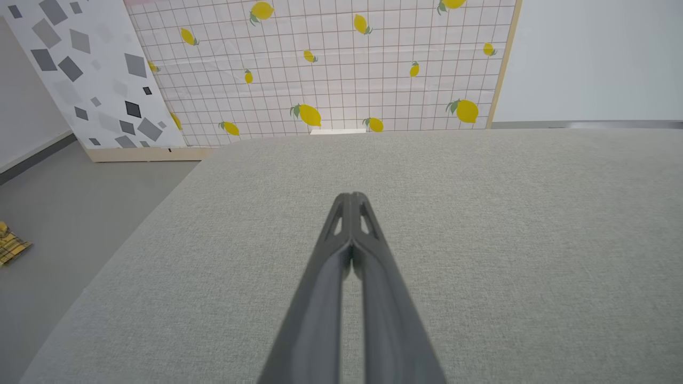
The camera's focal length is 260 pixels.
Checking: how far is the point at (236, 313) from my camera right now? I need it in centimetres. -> 23.1 cm
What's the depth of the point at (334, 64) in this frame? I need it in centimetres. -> 88.0 cm
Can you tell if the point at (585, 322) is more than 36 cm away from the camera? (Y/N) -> N
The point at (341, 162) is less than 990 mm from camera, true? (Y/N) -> Y
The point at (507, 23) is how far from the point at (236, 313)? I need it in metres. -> 1.008 m
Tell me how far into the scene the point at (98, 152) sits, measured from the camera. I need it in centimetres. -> 119.9 cm
